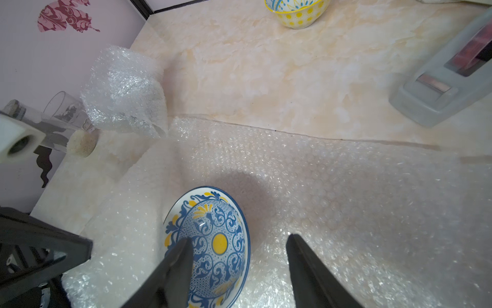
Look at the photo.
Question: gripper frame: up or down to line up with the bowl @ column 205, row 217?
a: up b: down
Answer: b

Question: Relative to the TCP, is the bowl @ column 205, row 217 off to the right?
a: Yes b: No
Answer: b

